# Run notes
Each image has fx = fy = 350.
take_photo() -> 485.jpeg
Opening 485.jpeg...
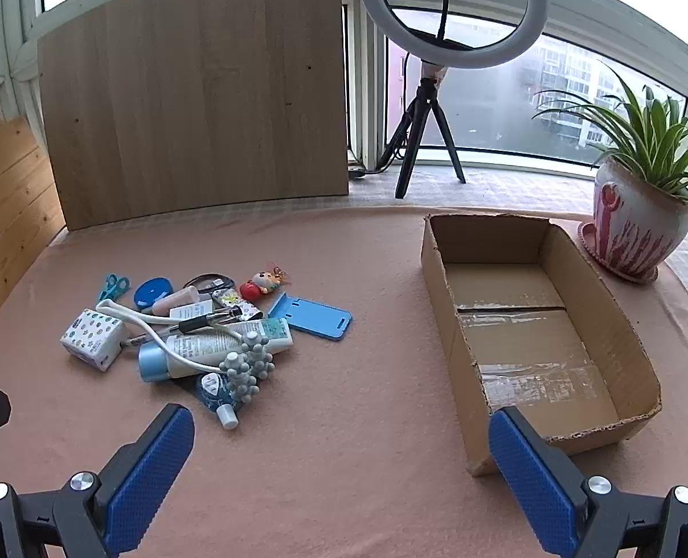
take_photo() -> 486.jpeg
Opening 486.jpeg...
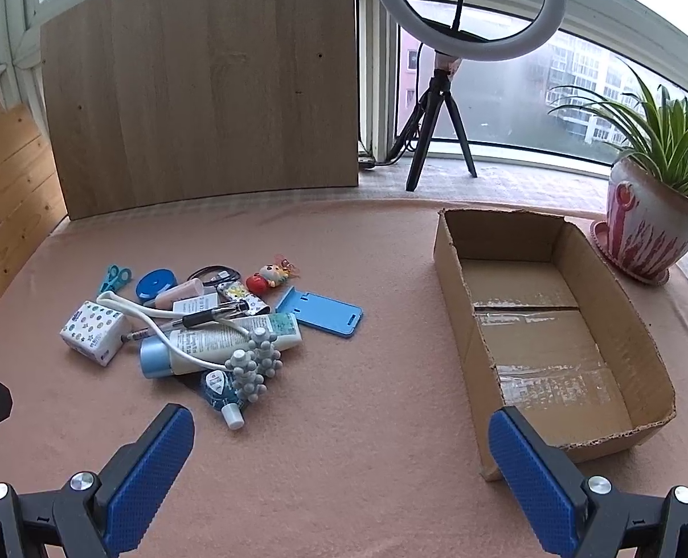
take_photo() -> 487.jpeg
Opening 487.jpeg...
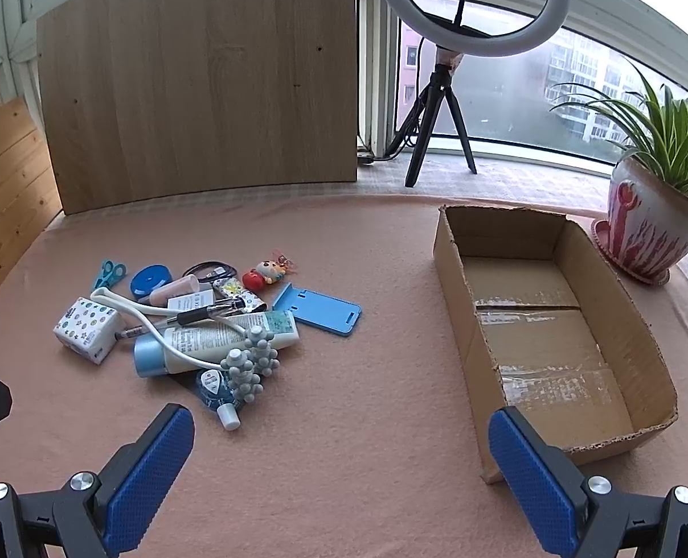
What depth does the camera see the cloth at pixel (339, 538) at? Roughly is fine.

approximately 18 centimeters

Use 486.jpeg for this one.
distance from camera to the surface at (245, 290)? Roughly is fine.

approximately 35 centimeters

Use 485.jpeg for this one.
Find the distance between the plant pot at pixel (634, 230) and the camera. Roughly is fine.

approximately 33 centimeters

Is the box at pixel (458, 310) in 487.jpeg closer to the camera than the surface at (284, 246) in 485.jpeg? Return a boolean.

true

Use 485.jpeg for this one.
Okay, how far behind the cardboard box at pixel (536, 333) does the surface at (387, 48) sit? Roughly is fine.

approximately 21 centimeters

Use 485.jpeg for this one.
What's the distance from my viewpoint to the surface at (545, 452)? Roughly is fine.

approximately 7 centimeters

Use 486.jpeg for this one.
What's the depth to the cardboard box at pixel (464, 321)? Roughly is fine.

approximately 27 centimeters

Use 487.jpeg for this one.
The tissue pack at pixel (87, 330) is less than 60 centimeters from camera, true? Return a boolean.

true

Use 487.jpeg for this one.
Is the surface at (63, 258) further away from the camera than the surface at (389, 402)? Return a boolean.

true

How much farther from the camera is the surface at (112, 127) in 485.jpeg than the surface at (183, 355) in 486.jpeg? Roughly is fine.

20 centimeters

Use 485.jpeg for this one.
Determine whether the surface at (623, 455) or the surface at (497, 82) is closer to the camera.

the surface at (623, 455)

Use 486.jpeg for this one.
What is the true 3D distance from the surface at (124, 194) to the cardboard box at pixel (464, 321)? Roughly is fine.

approximately 57 centimeters

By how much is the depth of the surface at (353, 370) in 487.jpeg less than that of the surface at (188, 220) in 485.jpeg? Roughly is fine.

23 centimeters

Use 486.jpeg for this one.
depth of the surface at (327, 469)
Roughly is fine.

approximately 22 centimeters

